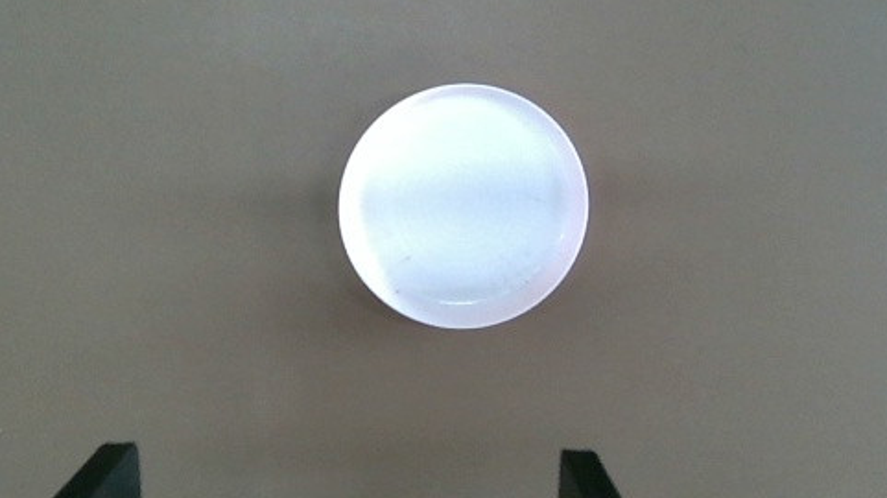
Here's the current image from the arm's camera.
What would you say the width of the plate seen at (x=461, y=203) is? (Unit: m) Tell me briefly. Measured across, the plate seen at (x=461, y=203) comes to 0.184 m.
